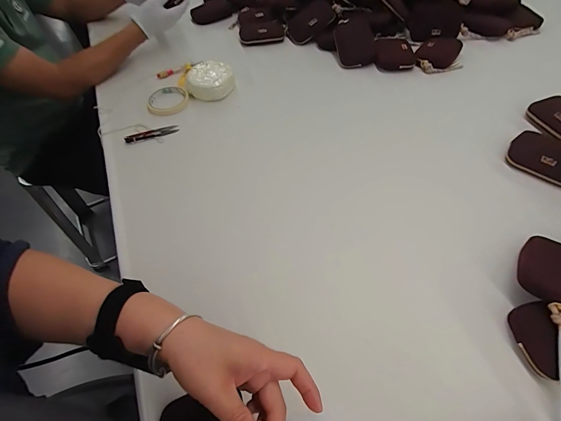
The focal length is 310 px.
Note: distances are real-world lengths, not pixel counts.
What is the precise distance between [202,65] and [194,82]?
0.211 feet

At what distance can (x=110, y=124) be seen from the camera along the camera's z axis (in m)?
0.66

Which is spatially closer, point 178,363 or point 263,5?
point 178,363

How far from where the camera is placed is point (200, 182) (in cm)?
73.6

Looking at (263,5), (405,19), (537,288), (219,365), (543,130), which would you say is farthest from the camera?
(263,5)

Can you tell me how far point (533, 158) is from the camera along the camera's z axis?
1.751 feet

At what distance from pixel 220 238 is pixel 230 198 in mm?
105

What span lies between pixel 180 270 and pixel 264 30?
66.2 cm

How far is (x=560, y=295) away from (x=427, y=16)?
2.402 ft

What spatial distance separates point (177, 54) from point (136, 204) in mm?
414

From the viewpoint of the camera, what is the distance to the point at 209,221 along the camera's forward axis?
780 millimetres

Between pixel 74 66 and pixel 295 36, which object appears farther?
pixel 295 36

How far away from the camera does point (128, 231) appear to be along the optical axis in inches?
29.37

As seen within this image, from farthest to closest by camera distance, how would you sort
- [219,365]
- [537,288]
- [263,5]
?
1. [263,5]
2. [537,288]
3. [219,365]

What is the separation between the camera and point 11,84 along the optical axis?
0.71m

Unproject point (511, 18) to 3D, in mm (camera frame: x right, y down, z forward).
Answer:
(583, -484, 795)

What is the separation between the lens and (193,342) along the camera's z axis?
26.6 centimetres

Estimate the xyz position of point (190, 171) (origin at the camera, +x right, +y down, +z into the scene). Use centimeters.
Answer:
(-20.6, -8.9, 71.8)

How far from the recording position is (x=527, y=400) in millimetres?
346

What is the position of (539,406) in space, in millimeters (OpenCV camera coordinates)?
(280, 211, 340)

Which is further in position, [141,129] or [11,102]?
[11,102]

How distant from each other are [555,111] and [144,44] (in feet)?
3.00

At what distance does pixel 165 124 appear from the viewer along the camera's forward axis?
65.9 centimetres
